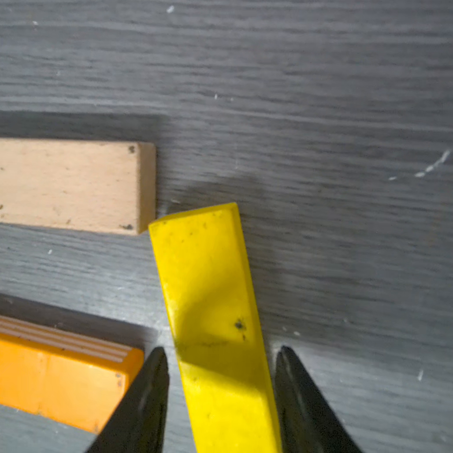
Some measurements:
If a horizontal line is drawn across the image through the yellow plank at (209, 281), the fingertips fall below it.
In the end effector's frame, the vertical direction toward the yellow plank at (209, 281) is up.
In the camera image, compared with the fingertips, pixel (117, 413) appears lower.
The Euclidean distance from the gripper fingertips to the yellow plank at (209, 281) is 0.025 meters.
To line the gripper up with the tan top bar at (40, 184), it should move 0.069 meters left and 0.042 meters up.
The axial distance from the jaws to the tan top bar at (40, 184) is 0.034 meters.
